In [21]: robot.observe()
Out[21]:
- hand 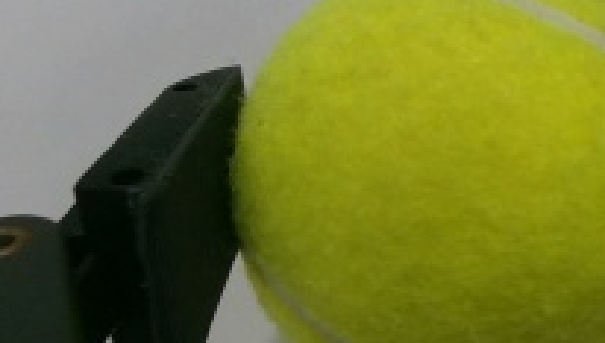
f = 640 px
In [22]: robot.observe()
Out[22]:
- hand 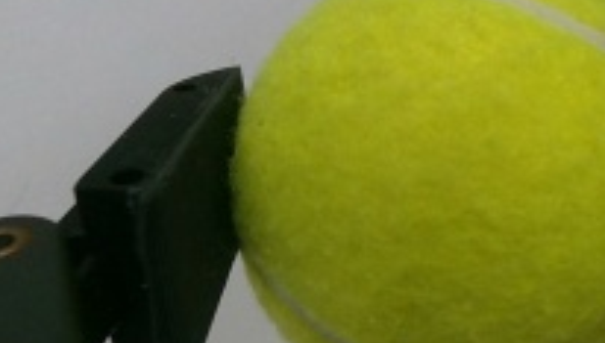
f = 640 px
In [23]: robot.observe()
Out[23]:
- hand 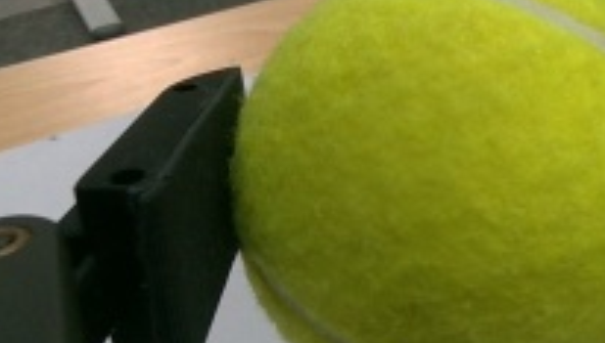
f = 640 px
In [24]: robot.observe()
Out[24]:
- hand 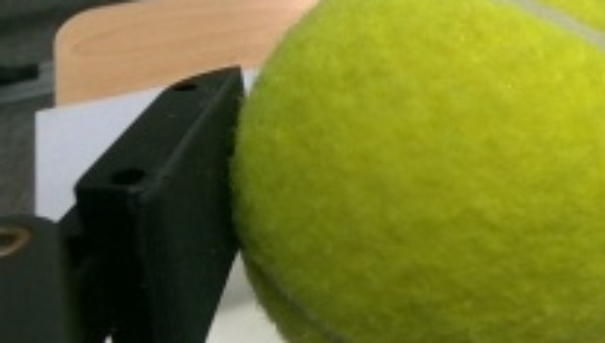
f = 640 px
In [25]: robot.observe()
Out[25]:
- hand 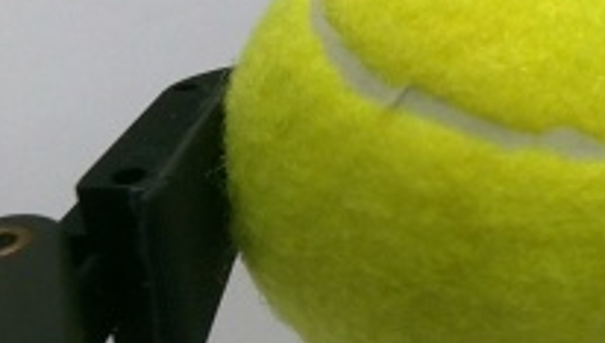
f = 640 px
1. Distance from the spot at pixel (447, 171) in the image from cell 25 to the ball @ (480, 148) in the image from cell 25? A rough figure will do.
4 mm
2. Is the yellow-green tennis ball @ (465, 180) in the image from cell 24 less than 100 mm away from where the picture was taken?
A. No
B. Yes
B
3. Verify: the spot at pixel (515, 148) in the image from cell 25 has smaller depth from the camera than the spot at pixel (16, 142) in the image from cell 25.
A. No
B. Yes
B
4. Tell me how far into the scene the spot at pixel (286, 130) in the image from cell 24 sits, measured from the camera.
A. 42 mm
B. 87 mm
B
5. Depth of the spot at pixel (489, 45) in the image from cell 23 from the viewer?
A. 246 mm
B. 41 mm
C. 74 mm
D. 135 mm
C
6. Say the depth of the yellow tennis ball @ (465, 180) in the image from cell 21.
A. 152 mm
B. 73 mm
B
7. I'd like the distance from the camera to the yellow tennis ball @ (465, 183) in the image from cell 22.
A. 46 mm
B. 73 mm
B
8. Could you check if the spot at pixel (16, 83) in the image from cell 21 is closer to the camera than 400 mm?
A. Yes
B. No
A
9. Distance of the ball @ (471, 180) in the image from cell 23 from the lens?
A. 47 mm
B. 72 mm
B
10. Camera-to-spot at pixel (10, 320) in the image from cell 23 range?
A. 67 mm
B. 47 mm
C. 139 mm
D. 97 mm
A
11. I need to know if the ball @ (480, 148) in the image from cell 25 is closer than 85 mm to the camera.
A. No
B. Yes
B
